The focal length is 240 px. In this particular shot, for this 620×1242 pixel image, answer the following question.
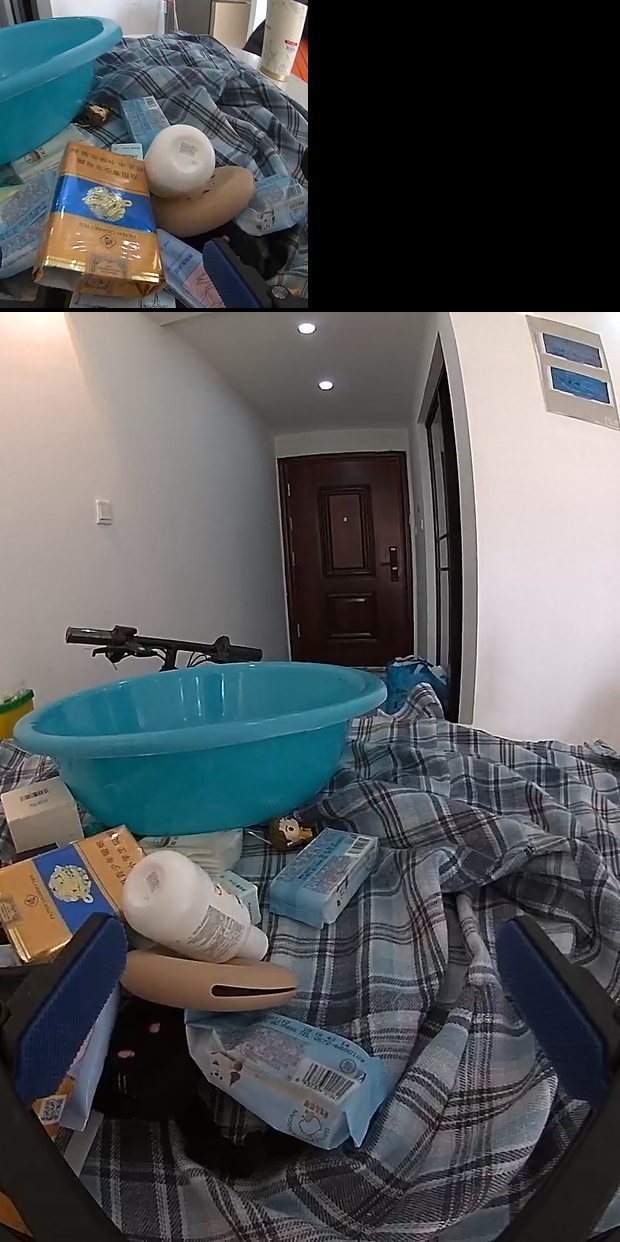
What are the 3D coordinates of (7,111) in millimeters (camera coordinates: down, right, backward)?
(-33, -105, -152)

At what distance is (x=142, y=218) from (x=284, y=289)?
77 millimetres

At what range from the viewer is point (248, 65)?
0.46 meters

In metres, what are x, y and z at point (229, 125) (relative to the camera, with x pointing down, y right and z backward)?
(-0.032, 0.086, -0.265)

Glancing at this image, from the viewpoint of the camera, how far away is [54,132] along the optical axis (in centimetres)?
22.2

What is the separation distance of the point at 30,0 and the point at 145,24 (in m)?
1.15

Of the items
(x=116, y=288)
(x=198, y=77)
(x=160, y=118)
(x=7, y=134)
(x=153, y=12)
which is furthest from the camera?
(x=153, y=12)

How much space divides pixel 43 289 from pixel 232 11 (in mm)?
1951

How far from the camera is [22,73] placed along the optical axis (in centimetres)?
13.4

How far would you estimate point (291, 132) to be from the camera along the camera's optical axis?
27.6cm

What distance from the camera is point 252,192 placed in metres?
0.15

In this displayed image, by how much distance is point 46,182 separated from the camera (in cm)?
13.8

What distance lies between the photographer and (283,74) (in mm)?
430

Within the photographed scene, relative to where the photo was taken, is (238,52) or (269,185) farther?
(238,52)

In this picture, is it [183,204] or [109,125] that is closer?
[183,204]

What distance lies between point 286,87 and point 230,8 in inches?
58.24

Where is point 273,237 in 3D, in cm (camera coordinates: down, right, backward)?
(6.4, 10.0, -17.2)

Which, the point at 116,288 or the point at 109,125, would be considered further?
the point at 109,125

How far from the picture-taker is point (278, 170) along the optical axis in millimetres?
219

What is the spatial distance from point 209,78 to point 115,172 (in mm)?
230

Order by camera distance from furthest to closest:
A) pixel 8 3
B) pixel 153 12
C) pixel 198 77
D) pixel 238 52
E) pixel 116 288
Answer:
pixel 8 3 > pixel 153 12 > pixel 238 52 > pixel 198 77 > pixel 116 288

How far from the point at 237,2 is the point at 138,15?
2.551 feet

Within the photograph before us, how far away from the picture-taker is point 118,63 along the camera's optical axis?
0.38m
